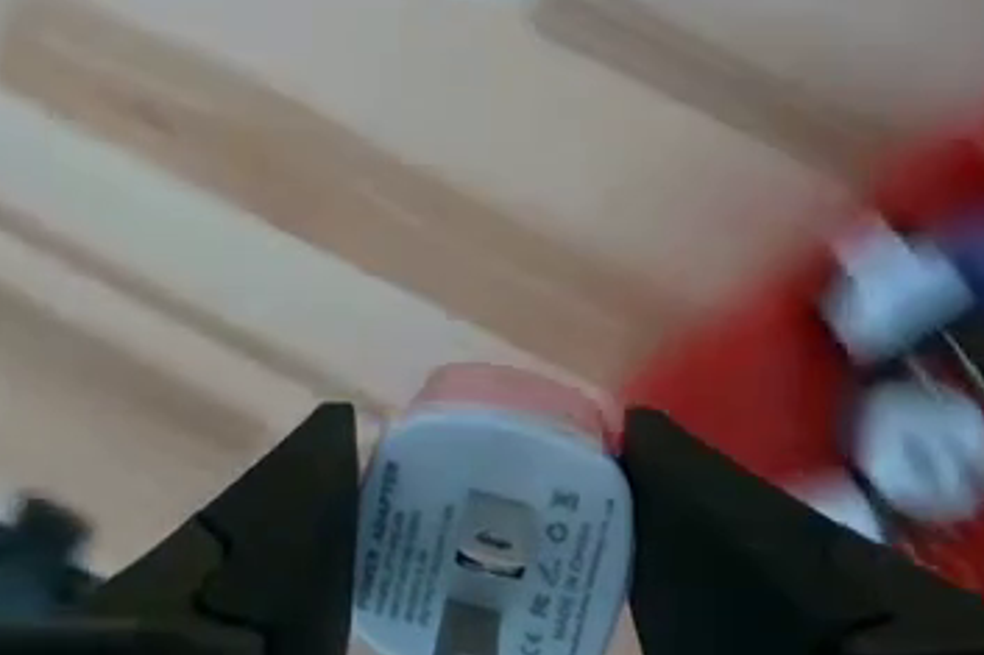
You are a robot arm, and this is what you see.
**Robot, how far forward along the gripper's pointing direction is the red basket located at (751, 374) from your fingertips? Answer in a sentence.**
Looking down the gripper's axis, the fingertips are behind the red basket located at (751, 374) by 15cm.

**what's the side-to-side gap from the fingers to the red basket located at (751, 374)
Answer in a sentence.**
The left-right offset of the red basket located at (751, 374) with respect to the end effector is 10cm right.

